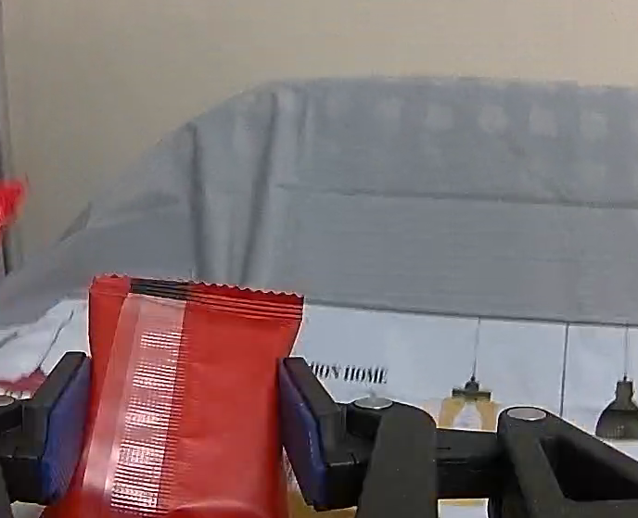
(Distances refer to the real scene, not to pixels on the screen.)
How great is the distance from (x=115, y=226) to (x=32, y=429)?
76.9 cm

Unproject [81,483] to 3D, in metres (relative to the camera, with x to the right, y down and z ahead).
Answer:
(-0.040, 0.040, 0.113)

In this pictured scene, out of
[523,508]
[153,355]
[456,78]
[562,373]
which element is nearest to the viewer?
[523,508]

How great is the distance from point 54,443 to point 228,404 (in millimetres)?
38

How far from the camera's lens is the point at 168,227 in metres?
0.822

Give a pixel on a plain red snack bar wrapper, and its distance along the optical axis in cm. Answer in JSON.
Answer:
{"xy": [182, 410], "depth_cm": 12.6}

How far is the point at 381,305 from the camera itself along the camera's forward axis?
0.748 metres

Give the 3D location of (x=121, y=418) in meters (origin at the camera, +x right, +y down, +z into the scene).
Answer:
(-0.036, 0.030, 0.123)

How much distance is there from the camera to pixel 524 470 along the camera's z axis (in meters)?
0.084

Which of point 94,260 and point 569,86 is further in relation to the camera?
point 94,260

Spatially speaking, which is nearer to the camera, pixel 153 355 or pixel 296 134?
pixel 153 355

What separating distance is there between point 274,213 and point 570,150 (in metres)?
0.346

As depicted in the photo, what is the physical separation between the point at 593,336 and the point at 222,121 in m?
0.501

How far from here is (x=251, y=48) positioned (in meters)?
0.942

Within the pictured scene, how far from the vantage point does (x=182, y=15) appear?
961mm

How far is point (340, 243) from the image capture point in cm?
77.0

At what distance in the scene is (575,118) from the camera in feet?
2.440

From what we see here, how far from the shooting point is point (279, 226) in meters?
0.786
